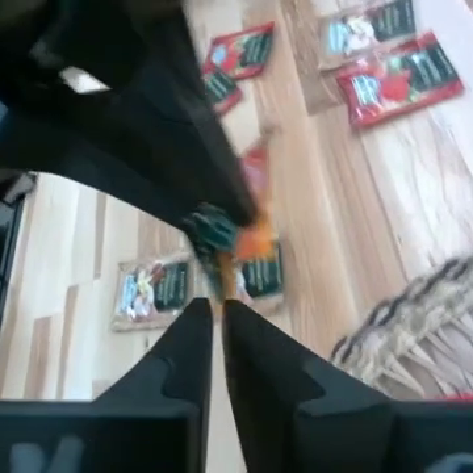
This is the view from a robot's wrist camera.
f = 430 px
* **required lateral move for the red tea sachet at pixel [402, 79]:** right
* **forward distance from fingertips along the approach axis to the red tea sachet at pixel [402, 79]:** 0.250 m
* **Tool tip up/down in camera frame to the red tea sachet at pixel [402, 79]:** up
